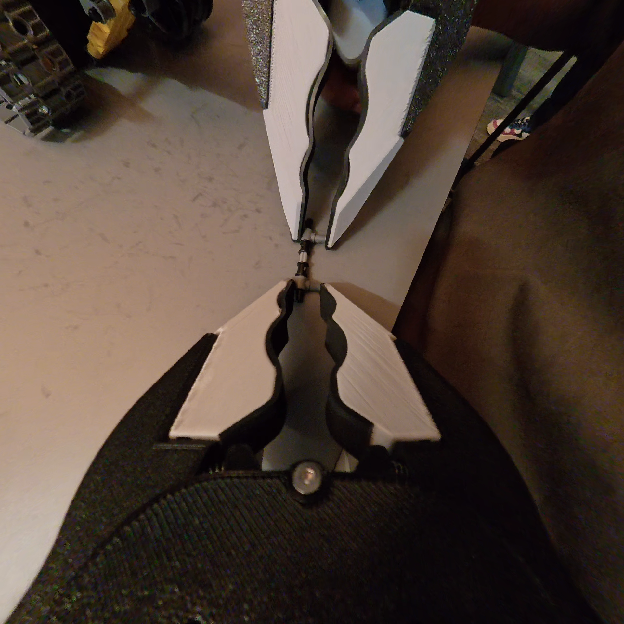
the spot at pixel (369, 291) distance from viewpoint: 16.3 cm
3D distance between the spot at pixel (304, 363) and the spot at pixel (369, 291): 6.1 cm
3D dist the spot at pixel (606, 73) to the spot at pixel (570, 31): 12.0 cm
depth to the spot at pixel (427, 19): 10.5 cm
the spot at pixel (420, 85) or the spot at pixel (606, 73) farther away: the spot at pixel (606, 73)
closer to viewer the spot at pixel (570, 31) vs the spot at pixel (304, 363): the spot at pixel (304, 363)
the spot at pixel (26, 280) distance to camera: 13.1 cm
